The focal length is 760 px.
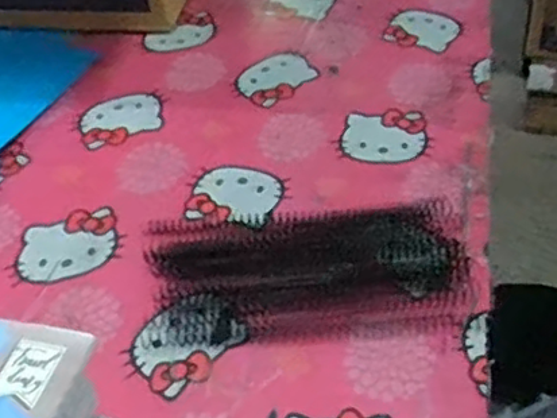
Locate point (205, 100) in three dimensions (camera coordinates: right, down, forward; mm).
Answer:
(-72, -109, 764)

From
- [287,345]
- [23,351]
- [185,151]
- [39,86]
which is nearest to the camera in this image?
[23,351]

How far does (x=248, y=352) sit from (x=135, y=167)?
0.230 meters

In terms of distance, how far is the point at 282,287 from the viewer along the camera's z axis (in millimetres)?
579

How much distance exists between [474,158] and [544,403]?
0.692 meters

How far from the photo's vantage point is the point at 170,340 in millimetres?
559

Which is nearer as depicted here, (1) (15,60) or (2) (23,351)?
(2) (23,351)

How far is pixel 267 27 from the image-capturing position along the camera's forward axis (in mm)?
845

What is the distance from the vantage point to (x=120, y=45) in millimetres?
857

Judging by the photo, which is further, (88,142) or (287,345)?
(88,142)

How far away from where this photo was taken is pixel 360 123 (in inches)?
27.89

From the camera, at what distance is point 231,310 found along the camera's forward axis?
572 mm

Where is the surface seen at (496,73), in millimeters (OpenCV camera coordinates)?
(537, -333, 1824)

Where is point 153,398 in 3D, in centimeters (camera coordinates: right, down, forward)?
(-8.6, 13.0, 53.5)

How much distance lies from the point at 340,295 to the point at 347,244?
0.048m

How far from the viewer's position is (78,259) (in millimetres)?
630

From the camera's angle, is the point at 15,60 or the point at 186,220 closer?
the point at 186,220

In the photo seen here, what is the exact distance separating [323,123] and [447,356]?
0.276 metres

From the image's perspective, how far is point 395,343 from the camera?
54.1 cm

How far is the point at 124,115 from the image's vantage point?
750mm

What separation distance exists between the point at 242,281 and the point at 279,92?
24.3 centimetres

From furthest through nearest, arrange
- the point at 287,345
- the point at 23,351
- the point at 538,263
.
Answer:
the point at 538,263 → the point at 287,345 → the point at 23,351

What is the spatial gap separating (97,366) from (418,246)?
0.255m
